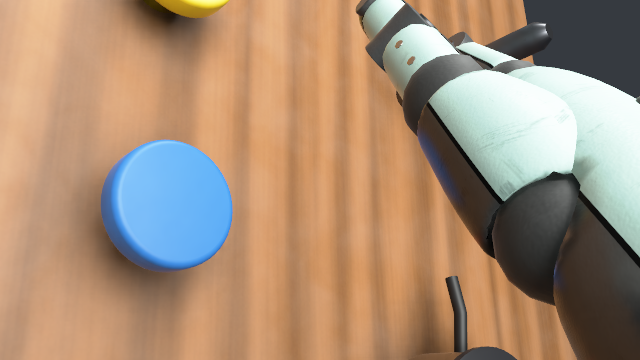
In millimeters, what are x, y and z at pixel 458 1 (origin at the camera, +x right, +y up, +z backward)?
(157, 202, -629)

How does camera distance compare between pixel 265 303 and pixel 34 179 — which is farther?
pixel 265 303

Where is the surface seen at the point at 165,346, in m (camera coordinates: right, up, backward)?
(-0.082, -0.088, -0.295)

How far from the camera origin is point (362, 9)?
5.67 inches

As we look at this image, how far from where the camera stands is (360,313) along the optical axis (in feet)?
1.307

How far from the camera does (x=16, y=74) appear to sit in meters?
0.279

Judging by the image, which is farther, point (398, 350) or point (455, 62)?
point (398, 350)

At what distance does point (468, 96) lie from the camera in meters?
0.093

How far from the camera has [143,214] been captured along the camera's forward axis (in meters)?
0.260

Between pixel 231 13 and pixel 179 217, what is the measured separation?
0.583ft

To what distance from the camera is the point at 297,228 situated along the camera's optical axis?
37.9 centimetres

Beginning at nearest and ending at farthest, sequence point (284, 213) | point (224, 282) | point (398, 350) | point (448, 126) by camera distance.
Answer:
point (448, 126)
point (224, 282)
point (284, 213)
point (398, 350)

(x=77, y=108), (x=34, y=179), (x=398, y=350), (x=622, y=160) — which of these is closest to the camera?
(x=622, y=160)

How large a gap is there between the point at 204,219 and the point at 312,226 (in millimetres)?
120

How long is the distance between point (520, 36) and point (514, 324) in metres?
0.276

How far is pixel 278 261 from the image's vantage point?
36.0 centimetres

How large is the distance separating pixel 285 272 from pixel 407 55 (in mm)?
263

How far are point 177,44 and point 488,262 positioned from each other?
1.148ft

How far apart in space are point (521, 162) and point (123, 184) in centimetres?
21.5

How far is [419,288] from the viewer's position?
45.1cm

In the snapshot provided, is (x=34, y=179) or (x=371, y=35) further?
(x=34, y=179)

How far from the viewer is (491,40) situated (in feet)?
2.168

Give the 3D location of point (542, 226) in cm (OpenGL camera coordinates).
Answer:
(3.0, -0.6, -7.4)
